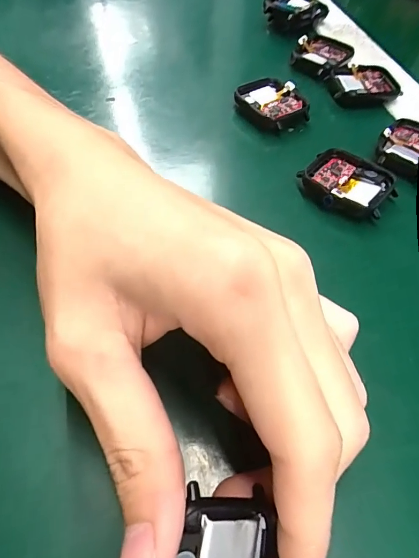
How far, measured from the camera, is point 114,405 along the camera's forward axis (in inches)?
4.18

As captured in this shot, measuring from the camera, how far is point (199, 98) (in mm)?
714

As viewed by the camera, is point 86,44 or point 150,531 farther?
point 86,44

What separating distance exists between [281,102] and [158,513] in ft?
0.796

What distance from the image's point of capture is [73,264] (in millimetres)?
119

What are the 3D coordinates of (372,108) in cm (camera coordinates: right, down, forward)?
(11.2, -11.7, 26.9)

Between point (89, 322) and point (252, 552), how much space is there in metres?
0.080

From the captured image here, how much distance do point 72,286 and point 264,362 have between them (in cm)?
6.1

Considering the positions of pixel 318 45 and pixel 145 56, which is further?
pixel 145 56

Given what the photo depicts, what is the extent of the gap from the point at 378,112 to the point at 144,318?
24.0 centimetres

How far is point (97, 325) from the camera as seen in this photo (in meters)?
0.112

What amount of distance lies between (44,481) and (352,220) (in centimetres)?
18.1

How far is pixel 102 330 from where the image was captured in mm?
112

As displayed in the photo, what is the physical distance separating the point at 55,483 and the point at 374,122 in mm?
275

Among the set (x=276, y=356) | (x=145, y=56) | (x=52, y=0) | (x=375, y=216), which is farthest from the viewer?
(x=145, y=56)

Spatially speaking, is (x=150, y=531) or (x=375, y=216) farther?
(x=375, y=216)

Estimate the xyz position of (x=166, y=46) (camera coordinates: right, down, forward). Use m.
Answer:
(-0.064, -0.348, 0.588)

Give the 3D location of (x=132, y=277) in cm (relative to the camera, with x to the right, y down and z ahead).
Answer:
(-2.1, 0.0, 10.7)

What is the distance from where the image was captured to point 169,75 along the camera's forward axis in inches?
25.75

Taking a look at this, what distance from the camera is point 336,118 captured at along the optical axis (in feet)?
0.885

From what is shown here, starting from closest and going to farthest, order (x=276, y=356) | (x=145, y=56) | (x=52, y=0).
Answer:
(x=276, y=356) < (x=52, y=0) < (x=145, y=56)

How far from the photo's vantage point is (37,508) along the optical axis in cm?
12.9

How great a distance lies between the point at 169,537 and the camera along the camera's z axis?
9.3 cm
